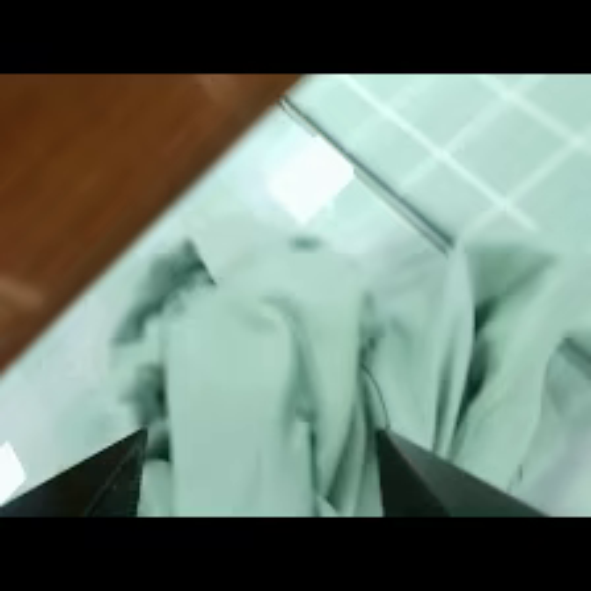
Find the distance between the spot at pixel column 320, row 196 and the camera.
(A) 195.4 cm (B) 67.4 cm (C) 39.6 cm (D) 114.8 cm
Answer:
C
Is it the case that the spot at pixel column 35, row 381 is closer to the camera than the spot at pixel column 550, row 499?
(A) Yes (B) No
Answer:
B
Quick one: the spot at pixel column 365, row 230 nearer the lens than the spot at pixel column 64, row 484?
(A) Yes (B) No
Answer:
B
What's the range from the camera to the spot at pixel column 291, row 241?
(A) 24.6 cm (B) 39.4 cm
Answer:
B
